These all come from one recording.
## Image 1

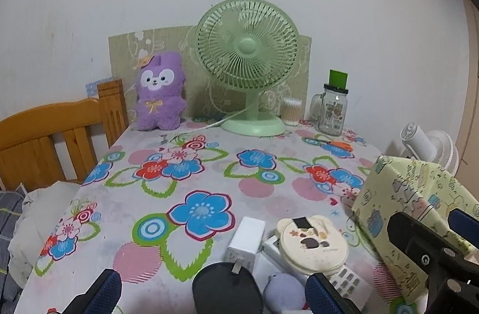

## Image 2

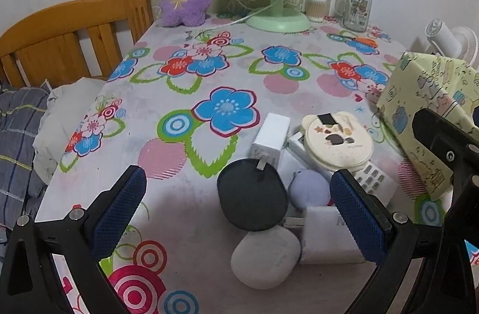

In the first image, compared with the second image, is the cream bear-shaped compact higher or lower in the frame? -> lower
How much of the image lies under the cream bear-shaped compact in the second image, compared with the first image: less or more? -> more
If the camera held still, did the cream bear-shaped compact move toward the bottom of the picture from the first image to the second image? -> no
